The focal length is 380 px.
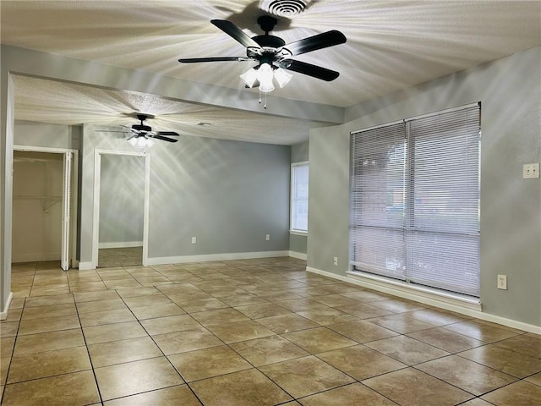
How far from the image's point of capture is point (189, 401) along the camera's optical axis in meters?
2.12

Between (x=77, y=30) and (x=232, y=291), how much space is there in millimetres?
3301

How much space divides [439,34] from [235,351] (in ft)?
9.78

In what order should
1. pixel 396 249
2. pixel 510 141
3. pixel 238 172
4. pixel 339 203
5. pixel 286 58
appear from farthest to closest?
pixel 238 172 → pixel 339 203 → pixel 396 249 → pixel 510 141 → pixel 286 58

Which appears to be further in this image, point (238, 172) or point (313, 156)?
point (238, 172)

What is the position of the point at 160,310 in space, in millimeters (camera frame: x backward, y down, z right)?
(-3939, 1125, -1152)

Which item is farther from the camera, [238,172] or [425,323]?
[238,172]

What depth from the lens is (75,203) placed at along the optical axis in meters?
6.50

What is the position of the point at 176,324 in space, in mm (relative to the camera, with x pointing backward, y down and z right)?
(-3498, 1125, -874)

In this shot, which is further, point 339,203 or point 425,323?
point 339,203

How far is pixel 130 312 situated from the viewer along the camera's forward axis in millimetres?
3879

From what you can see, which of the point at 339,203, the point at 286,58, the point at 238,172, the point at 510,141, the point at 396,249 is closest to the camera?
the point at 286,58

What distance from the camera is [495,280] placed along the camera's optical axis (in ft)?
11.8

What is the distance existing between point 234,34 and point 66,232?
202 inches

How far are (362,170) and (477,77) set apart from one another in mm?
1861

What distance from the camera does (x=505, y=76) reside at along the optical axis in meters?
3.55

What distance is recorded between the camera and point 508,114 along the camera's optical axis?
352cm

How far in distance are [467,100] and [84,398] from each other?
163 inches

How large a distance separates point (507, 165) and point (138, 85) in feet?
12.4

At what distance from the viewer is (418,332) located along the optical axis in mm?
3352

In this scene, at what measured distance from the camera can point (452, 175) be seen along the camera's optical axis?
4.02m

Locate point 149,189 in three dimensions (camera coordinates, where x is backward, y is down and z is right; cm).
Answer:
(-693, -26, -223)

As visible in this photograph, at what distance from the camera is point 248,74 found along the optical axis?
2984 mm
